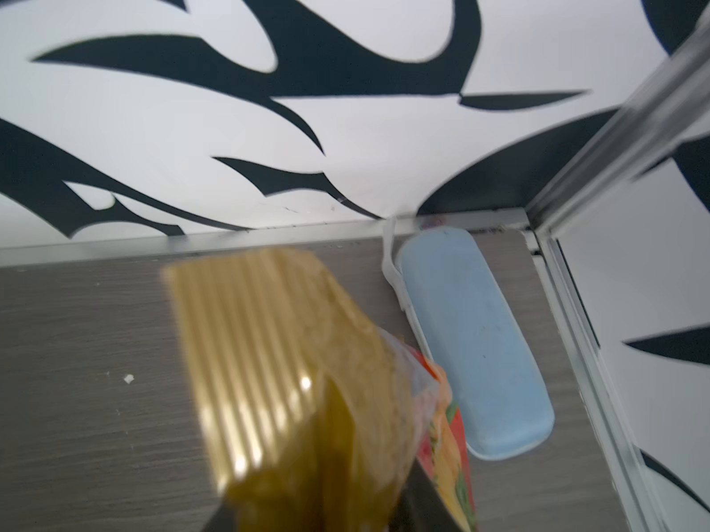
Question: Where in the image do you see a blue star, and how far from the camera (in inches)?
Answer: Can't see any blue star.

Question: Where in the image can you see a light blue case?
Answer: (468, 345)

